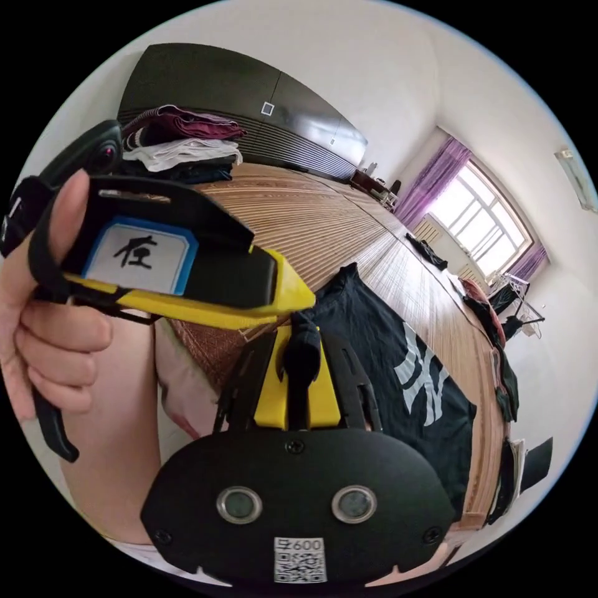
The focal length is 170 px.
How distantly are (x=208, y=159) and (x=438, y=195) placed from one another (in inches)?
201.00

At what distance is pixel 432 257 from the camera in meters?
1.287

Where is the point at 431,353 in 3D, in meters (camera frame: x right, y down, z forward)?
(0.406, 0.143, 0.424)

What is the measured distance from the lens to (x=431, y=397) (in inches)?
12.75

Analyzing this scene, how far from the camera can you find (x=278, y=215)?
514 mm

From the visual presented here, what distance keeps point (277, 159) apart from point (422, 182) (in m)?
4.253

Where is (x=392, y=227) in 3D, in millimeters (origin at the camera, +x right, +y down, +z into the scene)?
(785, -634, 1221)

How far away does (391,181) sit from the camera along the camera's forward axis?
3.322 m

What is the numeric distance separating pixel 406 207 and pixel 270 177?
177.78 inches

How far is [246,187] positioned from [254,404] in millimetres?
714

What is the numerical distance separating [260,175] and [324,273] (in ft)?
2.208

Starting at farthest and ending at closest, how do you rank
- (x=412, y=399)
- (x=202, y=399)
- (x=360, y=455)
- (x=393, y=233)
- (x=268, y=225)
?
(x=393, y=233), (x=268, y=225), (x=412, y=399), (x=202, y=399), (x=360, y=455)

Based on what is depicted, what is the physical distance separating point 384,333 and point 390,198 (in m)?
3.090

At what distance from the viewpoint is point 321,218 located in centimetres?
65.1

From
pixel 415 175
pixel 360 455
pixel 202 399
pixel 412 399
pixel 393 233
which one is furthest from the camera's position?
pixel 415 175

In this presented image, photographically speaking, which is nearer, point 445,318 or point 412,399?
point 412,399

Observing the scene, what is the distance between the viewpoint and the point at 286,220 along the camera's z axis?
518mm

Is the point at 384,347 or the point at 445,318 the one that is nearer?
the point at 384,347

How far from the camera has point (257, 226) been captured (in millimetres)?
431

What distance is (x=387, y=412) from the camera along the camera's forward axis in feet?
0.847

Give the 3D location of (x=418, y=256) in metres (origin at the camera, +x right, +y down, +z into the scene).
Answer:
(0.877, -0.350, 1.056)

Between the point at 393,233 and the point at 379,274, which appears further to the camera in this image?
the point at 393,233

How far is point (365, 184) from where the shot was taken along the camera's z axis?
7.151 ft
